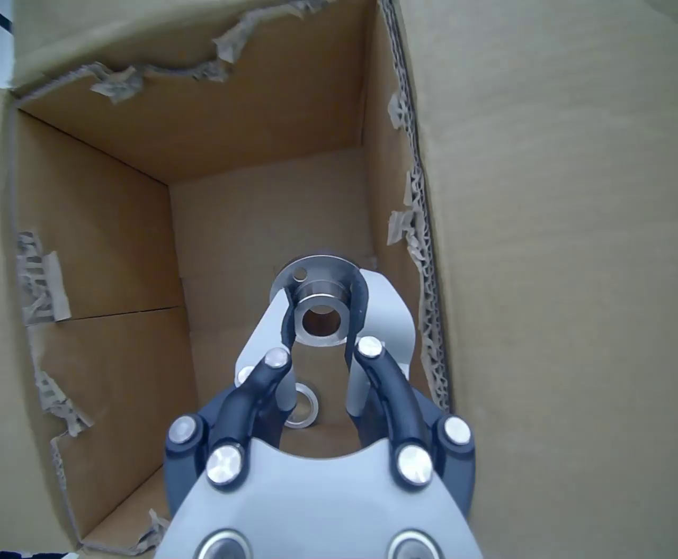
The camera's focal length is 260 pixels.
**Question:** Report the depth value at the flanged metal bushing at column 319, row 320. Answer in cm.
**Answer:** approx. 12.8cm

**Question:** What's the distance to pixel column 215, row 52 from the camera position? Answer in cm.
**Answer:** approx. 13.4cm

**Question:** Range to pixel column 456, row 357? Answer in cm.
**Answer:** approx. 9.7cm

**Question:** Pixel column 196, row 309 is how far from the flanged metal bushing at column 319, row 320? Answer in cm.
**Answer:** approx. 21.5cm

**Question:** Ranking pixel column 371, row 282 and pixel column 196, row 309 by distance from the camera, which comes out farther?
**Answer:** pixel column 196, row 309

